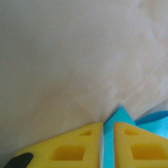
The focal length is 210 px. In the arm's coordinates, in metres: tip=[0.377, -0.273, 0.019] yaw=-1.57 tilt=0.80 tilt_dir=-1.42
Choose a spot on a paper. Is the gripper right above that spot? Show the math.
Paper: at (122, 117)
Spot straight below the gripper: (105, 130)
Gap right in the image ≈ 0.011 m
Gap up in the image ≈ 0.002 m
Image right, in the arm's axes = (cos(yaw), sin(yaw)) = (cos(-1.57), sin(-1.57)) = (0.001, -1.000)
Image up, in the arm's axes = (-sin(yaw), cos(yaw)) = (1.000, 0.001)
Move = gap right × image right + gap up × image up = 0.011 × (0.001, -1.000) + 0.002 × (1.000, 0.001) = (0.002, -0.011) m
Target = tip + move = (0.377, -0.273) + (0.002, -0.011) = (0.379, -0.284) m
Length of the move = √(0.002² + (-0.011)²) = 0.011 m
Lined up (within 0.02 m)? 0.011 < 0.02, so yes
